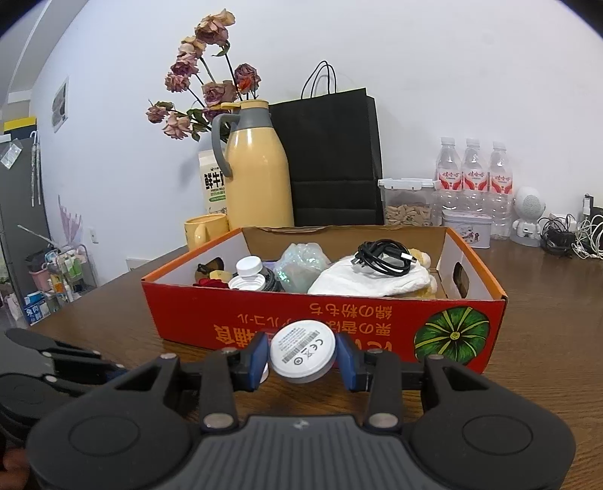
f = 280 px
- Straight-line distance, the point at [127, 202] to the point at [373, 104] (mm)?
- Roughly 1116mm.
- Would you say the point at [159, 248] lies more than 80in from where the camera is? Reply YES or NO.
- NO
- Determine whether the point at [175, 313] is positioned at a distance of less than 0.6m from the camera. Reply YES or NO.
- YES
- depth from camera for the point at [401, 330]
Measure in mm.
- I'd estimate 188mm.
